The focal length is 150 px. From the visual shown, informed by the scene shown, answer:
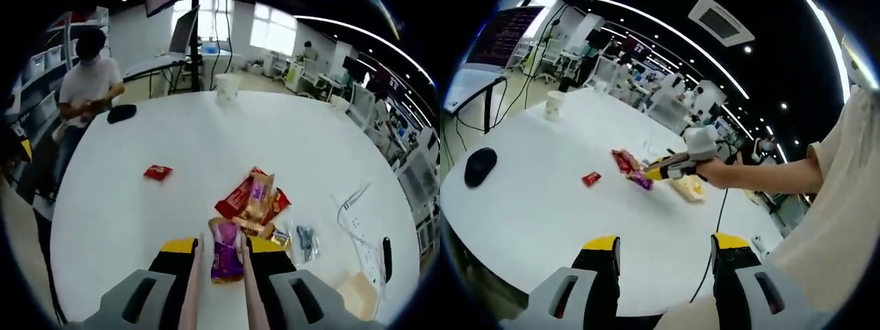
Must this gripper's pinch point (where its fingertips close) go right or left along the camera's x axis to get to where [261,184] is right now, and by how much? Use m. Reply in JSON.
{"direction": "right", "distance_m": 0.041}

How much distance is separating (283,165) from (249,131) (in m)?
0.108

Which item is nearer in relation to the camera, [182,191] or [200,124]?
[182,191]

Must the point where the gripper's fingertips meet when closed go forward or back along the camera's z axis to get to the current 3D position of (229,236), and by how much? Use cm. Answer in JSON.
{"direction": "forward", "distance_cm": 2.4}

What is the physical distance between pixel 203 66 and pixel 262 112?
198.5 centimetres

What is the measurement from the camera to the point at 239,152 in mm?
267

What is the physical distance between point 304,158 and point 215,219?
0.735ft

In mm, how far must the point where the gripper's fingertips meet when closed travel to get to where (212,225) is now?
52

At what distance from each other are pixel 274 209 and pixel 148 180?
195 millimetres

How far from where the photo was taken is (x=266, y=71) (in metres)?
3.470

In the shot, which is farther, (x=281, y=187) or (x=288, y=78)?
(x=288, y=78)

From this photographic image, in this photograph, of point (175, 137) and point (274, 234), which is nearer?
point (274, 234)

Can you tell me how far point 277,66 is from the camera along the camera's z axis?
10.337 ft

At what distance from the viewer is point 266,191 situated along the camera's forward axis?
7.15 inches

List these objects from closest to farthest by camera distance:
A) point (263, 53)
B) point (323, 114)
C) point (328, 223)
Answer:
point (328, 223) < point (323, 114) < point (263, 53)

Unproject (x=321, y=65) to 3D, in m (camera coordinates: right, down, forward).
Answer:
(3.530, -3.704, 3.209)

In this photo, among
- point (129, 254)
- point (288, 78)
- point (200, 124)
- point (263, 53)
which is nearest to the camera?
point (129, 254)

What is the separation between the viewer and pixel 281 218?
0.621 ft

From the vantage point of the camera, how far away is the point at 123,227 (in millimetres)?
159

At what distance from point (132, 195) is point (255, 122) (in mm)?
310

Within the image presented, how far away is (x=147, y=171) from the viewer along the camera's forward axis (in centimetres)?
21.2

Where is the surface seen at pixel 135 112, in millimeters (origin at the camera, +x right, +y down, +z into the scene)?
(-248, -163, 339)

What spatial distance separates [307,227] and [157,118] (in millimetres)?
390

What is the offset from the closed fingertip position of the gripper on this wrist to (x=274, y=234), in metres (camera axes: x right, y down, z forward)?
(0.055, 0.028, 0.039)

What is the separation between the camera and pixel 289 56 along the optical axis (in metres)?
3.347

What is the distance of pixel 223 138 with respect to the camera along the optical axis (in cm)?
29.1

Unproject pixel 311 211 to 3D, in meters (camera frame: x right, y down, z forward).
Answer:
(0.143, 0.067, 0.197)
